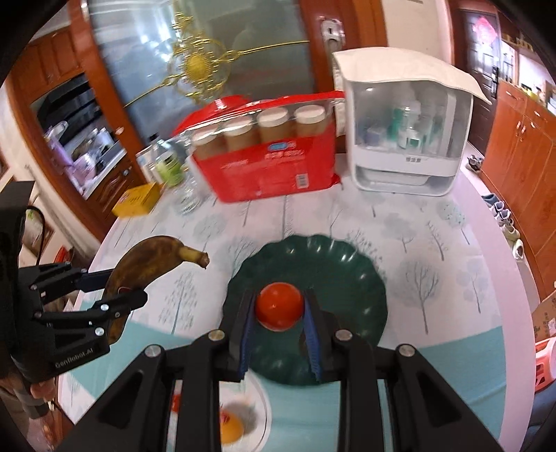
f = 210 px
Query: Tell me how far into the scene pixel (366, 186) sits, measured from the camera. (in cm)
Result: About 42.6 cm.
Query: How much distance separates the camera from pixel (101, 265)? (in cm)
Result: About 47.4 cm.
Query: what is distance of pixel (196, 97) to the camera
(in cm)
Result: About 47.4 cm.
Query: how far is pixel (350, 67) from pixel (225, 417) in real life
(in cm)
Result: About 52.8 cm.
Query: how far away is pixel (350, 67) from the camera in this shot
(in cm)
Result: About 23.9 cm.
